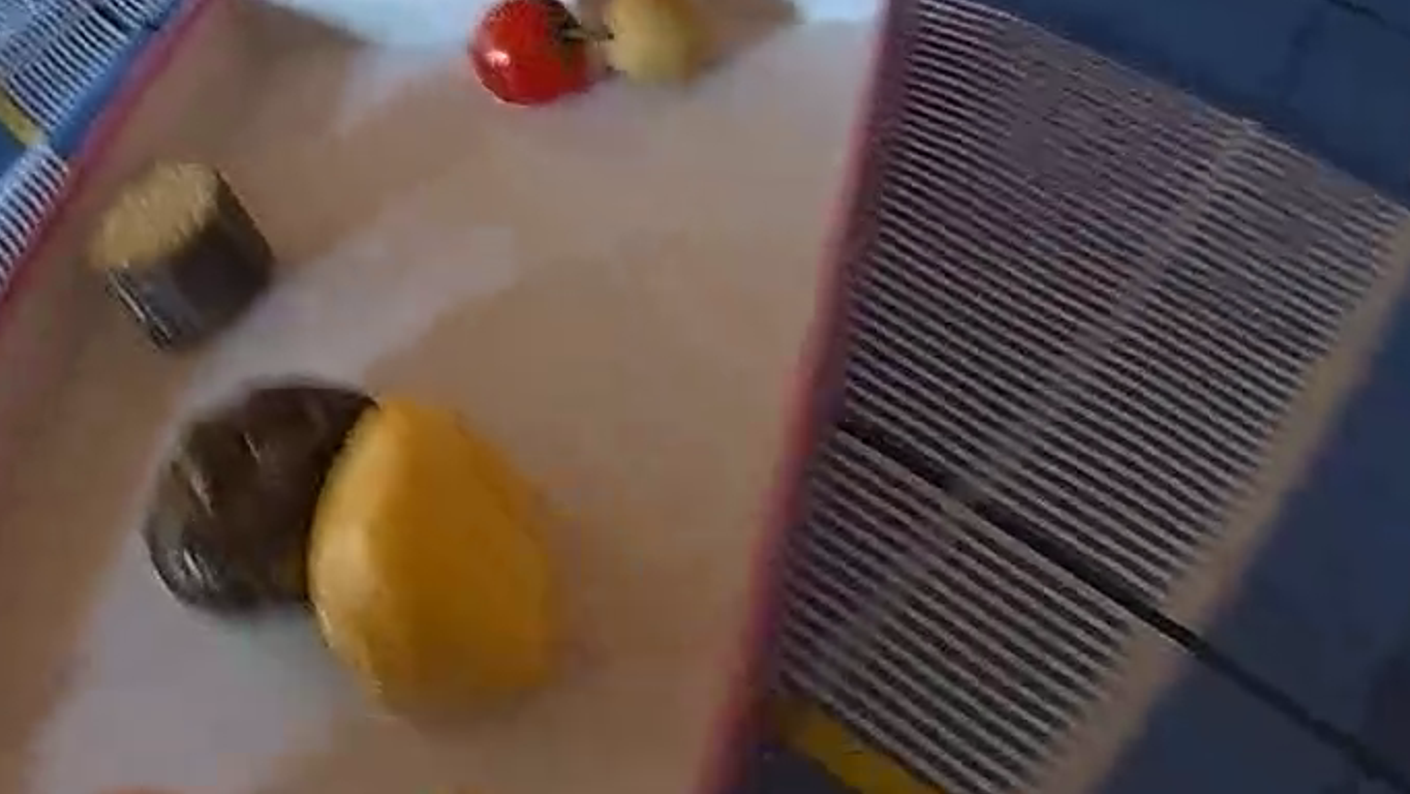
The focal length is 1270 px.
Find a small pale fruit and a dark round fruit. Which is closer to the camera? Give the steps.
Small pale fruit: pixel (654, 23), depth ≈ 25.4 cm
Dark round fruit: pixel (251, 495), depth ≈ 20.6 cm
Comparison: 20.6 < 25.4
Closer: dark round fruit
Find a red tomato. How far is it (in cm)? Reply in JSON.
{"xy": [534, 44], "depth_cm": 26.1}
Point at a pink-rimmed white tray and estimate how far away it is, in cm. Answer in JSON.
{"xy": [801, 389], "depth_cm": 18.5}
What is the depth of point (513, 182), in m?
0.265
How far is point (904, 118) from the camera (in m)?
0.250
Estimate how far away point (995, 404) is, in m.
0.215
